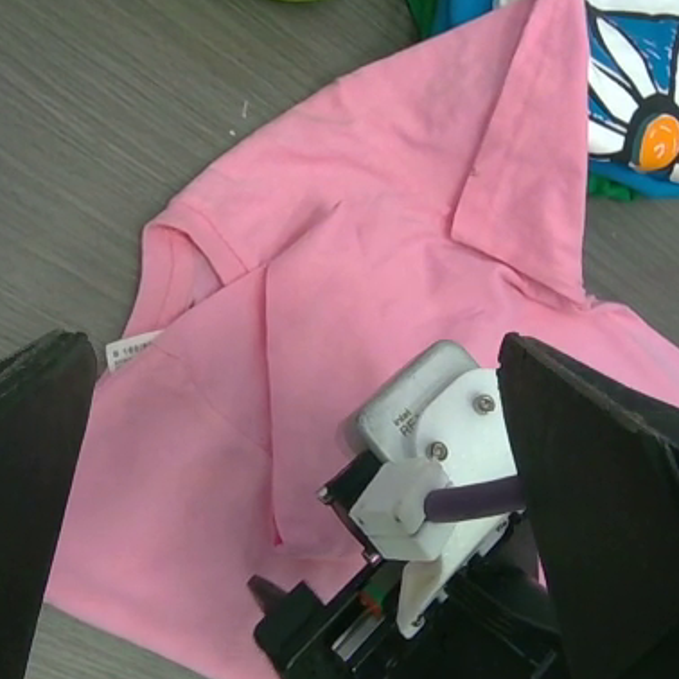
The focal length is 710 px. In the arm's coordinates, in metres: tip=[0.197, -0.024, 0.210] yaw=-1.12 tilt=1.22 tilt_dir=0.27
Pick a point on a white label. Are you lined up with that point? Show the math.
White label: pixel (119, 352)
Spot straight below the gripper: (99, 427)
Offset right in the picture ≈ 0.006 m
Offset up in the picture ≈ 0.035 m
Picture right, in the arm's axes = (cos(yaw), sin(yaw)) = (cos(-1.12), sin(-1.12)) = (0.436, -0.900)
Picture up, in the arm's axes = (-sin(yaw), cos(yaw)) = (0.900, 0.436)
Move = offset right * picture right + offset up * picture up = 0.006 * (0.436, -0.900) + 0.035 * (0.900, 0.436) = (0.034, 0.010) m
New position = tip + move = (0.197, -0.024) + (0.034, 0.010) = (0.231, -0.014) m
Distance to move = sqrt(0.034^2 + 0.010^2) = 0.035 m
Lined up (within 0.02 m)? 0.035 >= 0.02, so no
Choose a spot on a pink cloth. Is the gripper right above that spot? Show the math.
Pink cloth: pixel (403, 214)
Spot straight below the gripper: (99, 427)
Offset right in the picture ≈ 0.169 m
Offset up in the picture ≈ 0.134 m
Picture right, in the arm's axes = (cos(yaw), sin(yaw)) = (cos(-1.12), sin(-1.12)) = (0.436, -0.900)
Picture up, in the arm's axes = (-sin(yaw), cos(yaw)) = (0.900, 0.436)
Move = offset right * picture right + offset up * picture up = 0.169 * (0.436, -0.900) + 0.134 * (0.900, 0.436) = (0.194, -0.094) m
New position = tip + move = (0.197, -0.024) + (0.194, -0.094) = (0.391, -0.118) m
Distance to move = sqrt(0.194^2 + (-0.094)^2) = 0.216 m
Lined up (within 0.02 m)? 0.216 >= 0.02, so no
